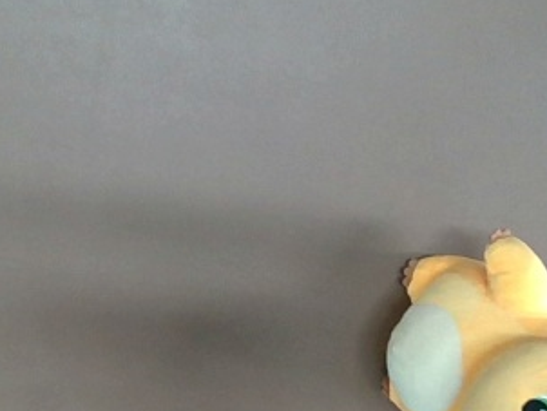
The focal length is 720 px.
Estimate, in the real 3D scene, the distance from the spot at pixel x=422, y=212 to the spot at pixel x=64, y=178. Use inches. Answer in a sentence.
My estimate is 11.6in.
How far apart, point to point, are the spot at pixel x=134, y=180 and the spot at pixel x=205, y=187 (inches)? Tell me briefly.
Best guess: 2.3in.
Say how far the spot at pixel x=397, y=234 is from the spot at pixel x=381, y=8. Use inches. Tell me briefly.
Estimated: 7.2in.
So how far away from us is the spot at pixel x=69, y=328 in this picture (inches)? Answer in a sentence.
It's about 23.1in away.
